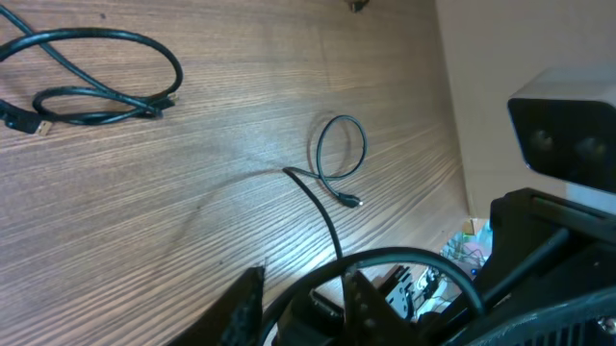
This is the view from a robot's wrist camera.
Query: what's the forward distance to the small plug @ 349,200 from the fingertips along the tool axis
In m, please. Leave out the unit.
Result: 0.358
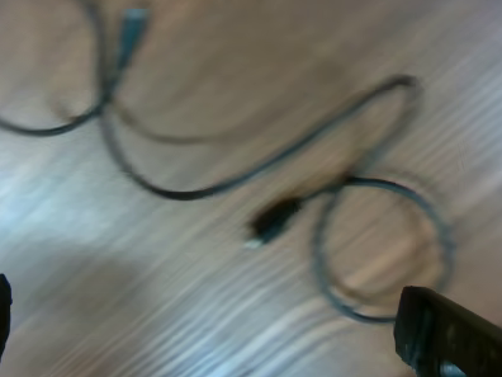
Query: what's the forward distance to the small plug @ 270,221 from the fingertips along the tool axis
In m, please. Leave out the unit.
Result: 0.193
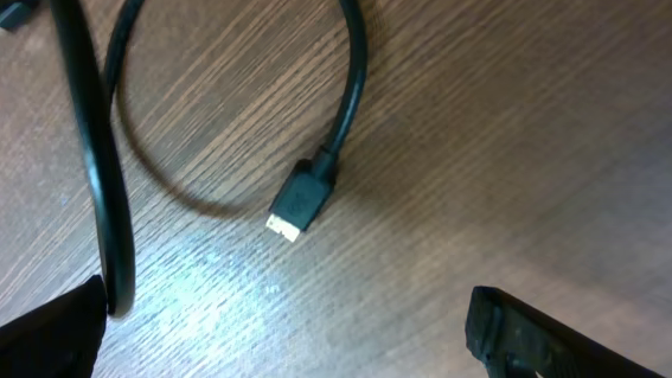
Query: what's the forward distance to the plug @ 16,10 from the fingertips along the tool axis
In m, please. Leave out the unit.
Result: 0.116
